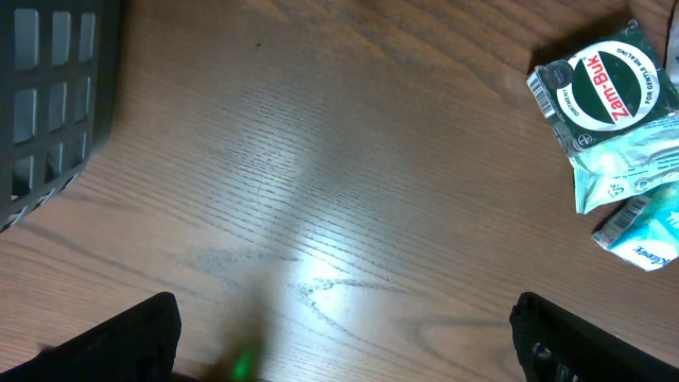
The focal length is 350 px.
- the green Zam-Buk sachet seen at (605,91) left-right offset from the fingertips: right: 16.5 cm
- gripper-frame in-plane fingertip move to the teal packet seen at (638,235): right: 22.5 cm, down: 7.1 cm
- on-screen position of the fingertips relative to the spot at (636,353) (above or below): above
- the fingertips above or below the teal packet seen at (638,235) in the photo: below
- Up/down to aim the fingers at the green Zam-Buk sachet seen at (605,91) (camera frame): up
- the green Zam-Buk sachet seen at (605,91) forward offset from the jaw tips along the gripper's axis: 14.9 cm
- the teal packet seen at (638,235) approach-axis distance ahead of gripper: 14.7 cm
